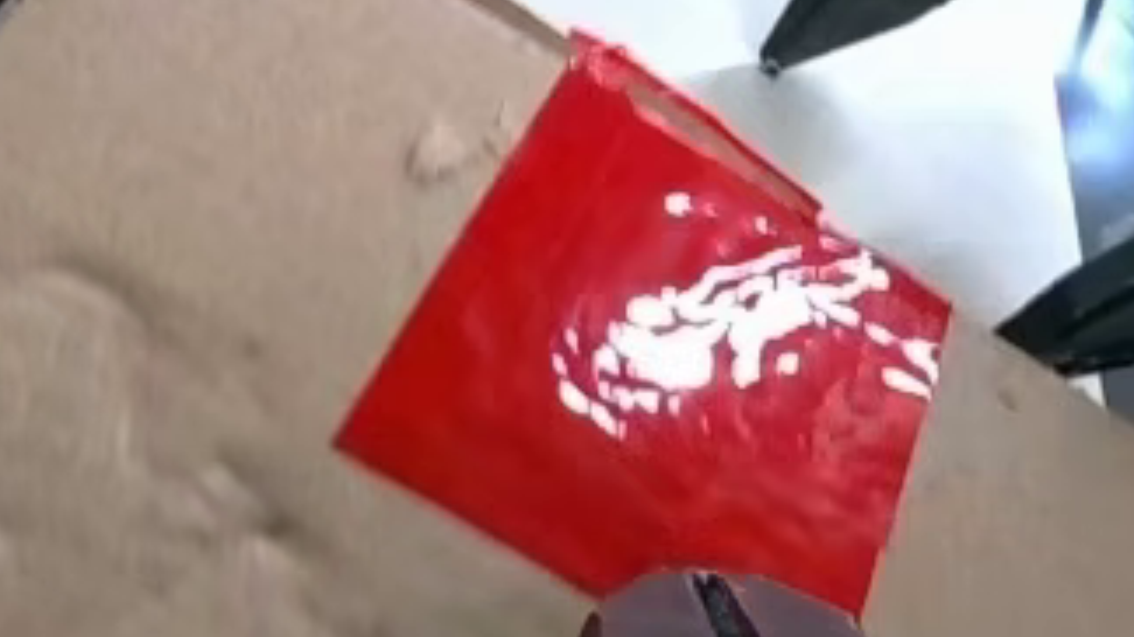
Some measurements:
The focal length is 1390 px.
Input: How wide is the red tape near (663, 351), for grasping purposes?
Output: 4.5 cm.
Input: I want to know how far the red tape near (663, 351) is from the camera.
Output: 12.1 cm.
